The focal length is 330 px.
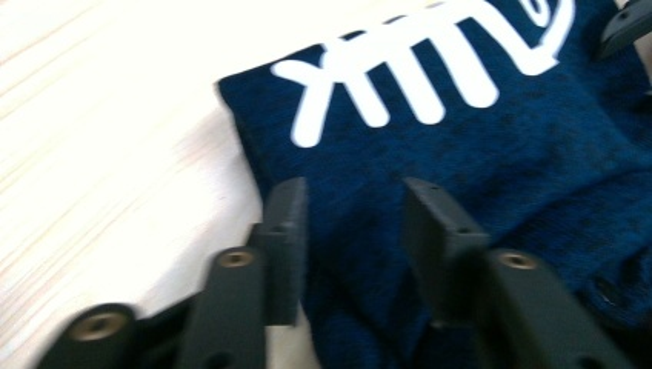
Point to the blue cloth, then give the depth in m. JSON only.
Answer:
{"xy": [477, 162], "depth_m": 0.142}

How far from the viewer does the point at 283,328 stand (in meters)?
0.137

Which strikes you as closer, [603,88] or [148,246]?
[148,246]

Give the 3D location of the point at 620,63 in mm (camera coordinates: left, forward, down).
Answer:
(-182, 205, -75)

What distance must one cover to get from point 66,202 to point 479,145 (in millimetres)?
184

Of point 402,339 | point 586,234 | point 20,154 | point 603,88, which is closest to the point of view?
point 402,339

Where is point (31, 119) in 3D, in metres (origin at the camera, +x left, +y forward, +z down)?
(0.141, 0.158, -0.031)

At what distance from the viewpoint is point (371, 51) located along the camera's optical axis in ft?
0.527

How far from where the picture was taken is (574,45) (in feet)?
0.662

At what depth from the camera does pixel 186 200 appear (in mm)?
153

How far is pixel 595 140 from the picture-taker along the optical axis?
0.542ft

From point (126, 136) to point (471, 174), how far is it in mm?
159

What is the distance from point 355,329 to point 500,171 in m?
0.091

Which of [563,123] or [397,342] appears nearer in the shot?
[397,342]

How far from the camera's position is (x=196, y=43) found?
18.1 cm

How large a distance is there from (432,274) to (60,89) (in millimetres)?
191

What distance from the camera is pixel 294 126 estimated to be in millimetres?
135

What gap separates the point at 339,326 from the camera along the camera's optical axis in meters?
0.114
